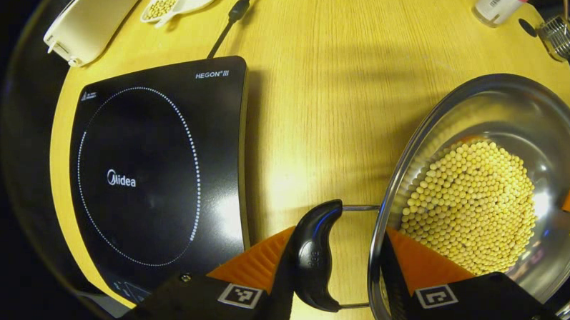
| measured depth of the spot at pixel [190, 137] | 18 cm |
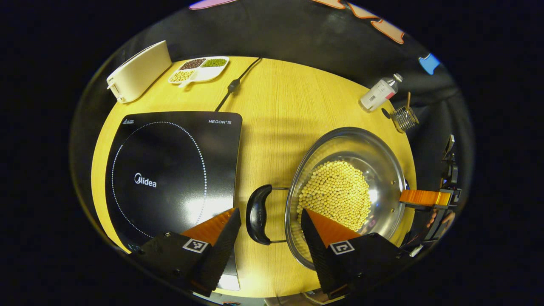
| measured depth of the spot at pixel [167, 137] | 15 cm |
